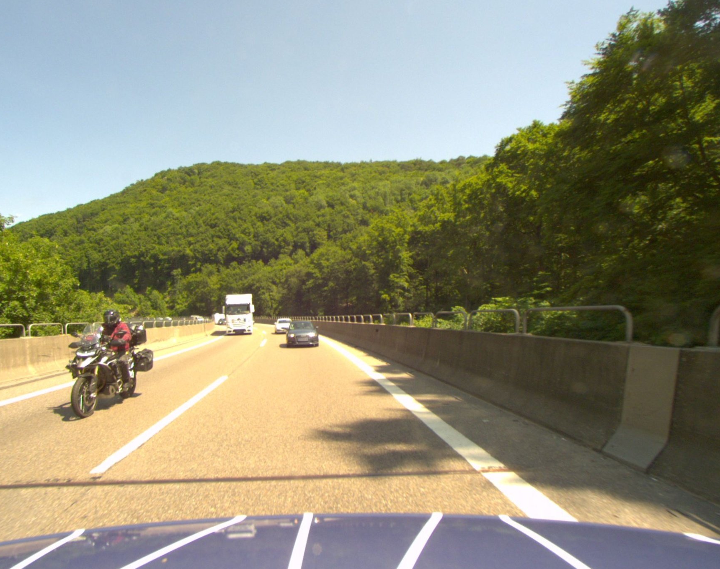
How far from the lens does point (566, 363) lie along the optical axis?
5004 mm

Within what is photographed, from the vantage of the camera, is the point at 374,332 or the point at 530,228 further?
the point at 530,228

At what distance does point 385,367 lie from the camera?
36.7 feet

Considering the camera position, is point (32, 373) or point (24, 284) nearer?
point (32, 373)

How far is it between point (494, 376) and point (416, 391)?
5.63 ft

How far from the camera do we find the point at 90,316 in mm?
24217

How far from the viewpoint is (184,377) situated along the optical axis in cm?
1025

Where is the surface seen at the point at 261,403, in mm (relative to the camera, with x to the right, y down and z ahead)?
(-1956, 2333, 7088)

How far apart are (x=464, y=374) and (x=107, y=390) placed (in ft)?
21.8

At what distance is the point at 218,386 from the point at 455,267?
49790 millimetres

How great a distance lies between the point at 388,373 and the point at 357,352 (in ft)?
17.9

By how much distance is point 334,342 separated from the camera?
2068cm

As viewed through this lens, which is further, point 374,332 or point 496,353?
point 374,332

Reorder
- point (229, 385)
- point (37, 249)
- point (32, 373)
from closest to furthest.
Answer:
point (229, 385) < point (32, 373) < point (37, 249)

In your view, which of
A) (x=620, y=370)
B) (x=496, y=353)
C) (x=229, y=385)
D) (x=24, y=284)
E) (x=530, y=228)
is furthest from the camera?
(x=530, y=228)

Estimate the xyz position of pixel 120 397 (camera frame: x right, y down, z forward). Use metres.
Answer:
(-4.46, 2.07, 6.35)

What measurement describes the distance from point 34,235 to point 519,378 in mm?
26338

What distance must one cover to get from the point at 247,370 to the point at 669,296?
1824 centimetres

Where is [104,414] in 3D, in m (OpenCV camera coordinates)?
(-4.70, 2.36, 6.21)

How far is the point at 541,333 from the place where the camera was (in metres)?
27.0

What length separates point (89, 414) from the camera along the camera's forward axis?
596cm

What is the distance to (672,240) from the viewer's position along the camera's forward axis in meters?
19.8

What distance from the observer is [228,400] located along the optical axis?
7.39 meters
